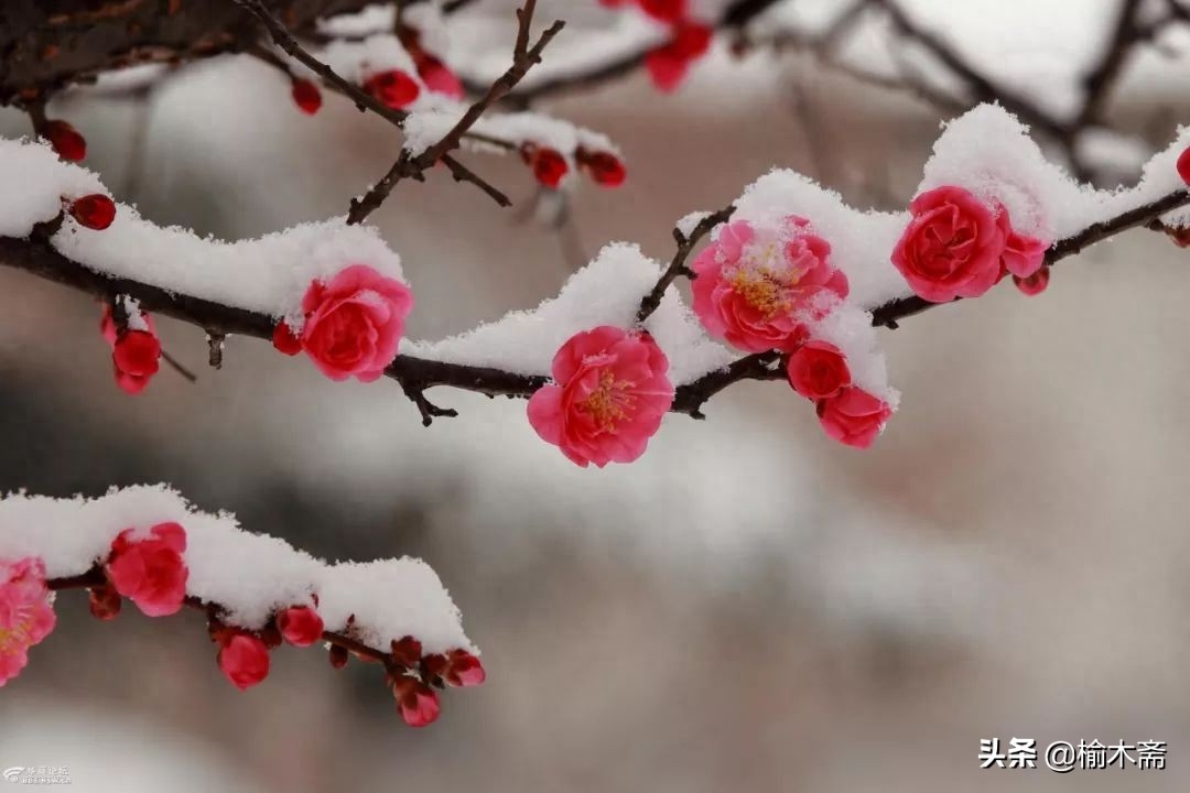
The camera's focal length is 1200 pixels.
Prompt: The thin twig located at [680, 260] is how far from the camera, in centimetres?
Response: ~19.9cm

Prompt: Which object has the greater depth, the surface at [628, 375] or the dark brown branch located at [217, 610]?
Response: the dark brown branch located at [217, 610]

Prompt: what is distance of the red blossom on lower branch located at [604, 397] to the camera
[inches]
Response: ~7.9in

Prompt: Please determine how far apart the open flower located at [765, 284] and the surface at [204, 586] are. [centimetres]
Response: ~12.5cm

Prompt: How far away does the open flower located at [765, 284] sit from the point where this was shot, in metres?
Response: ~0.205m

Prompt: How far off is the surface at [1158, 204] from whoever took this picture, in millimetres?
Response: ~213mm

